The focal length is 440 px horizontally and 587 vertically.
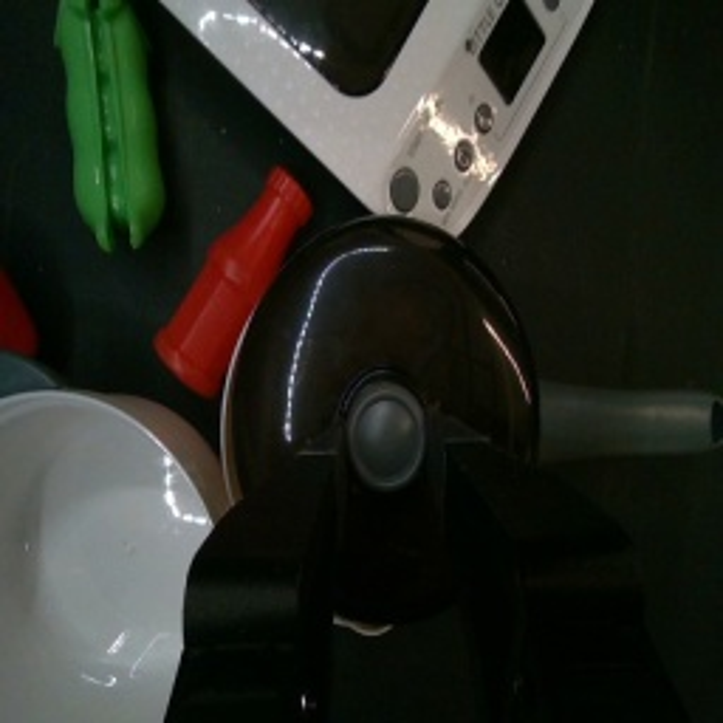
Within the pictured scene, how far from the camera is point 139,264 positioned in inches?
7.01
